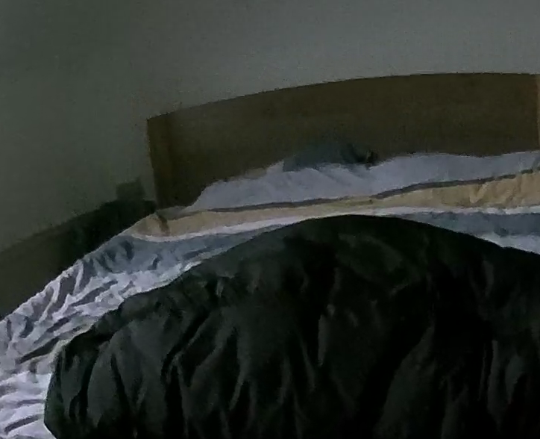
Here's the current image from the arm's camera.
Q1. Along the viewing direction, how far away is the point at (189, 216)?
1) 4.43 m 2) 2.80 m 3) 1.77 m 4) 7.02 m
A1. 3) 1.77 m

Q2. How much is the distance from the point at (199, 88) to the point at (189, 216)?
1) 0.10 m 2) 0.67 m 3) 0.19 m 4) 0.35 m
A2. 2) 0.67 m

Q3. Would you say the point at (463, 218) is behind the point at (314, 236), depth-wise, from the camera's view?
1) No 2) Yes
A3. 2) Yes

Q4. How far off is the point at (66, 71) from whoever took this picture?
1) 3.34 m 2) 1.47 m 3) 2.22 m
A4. 3) 2.22 m

